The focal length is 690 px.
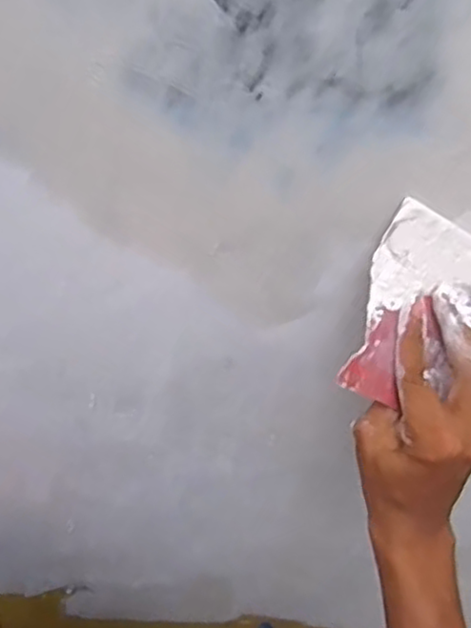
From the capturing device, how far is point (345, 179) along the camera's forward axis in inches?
14.86

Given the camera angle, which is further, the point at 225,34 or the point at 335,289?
the point at 335,289

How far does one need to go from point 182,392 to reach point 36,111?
0.831 feet

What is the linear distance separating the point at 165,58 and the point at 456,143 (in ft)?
0.489

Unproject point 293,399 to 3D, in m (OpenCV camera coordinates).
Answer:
(0.044, 0.067, 0.527)

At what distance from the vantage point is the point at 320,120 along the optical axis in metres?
0.351

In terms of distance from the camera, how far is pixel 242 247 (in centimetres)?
41.0

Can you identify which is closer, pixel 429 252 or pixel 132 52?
pixel 132 52

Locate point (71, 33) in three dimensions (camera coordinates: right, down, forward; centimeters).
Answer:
(-7.1, -11.9, 31.0)

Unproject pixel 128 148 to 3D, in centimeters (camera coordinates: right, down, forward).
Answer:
(-5.4, -8.2, 35.6)

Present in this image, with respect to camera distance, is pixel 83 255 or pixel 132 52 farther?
pixel 83 255

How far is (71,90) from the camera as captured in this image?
33.1 cm

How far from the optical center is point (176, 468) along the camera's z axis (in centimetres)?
61.7

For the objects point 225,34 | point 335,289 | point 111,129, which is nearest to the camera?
point 225,34

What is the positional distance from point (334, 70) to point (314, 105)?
0.019 metres

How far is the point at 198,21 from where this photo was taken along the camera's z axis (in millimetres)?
311

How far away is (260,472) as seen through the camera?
61.6cm

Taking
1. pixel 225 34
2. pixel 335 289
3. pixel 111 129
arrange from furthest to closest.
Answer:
pixel 335 289 → pixel 111 129 → pixel 225 34

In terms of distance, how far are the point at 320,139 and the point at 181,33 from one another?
0.283 feet

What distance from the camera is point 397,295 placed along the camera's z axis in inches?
15.75

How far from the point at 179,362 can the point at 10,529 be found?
1.127 feet

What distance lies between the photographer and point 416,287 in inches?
15.92

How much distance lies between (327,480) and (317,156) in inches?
13.37
